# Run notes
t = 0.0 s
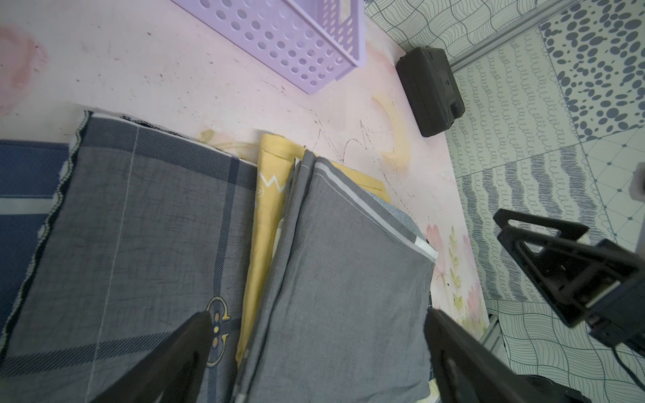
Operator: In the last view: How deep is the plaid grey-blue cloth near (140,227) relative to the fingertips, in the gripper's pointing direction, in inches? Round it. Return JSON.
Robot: {"answer_in": 2}
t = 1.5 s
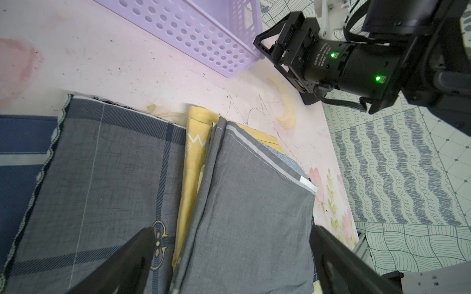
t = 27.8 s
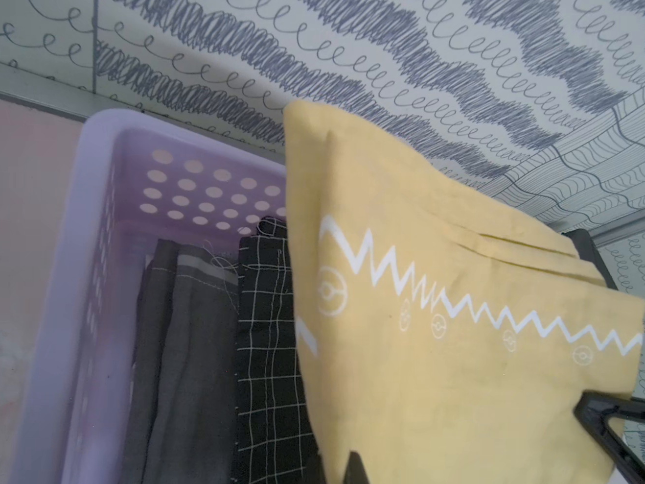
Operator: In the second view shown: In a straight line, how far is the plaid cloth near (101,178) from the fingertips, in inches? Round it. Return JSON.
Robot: {"answer_in": 5}
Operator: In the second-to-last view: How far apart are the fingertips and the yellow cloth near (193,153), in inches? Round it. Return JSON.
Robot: {"answer_in": 5}
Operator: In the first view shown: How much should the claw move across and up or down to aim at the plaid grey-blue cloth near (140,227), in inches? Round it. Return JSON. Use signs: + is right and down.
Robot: {"right_in": -5, "down_in": 0}
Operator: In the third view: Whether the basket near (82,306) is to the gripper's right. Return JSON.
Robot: {"answer": false}
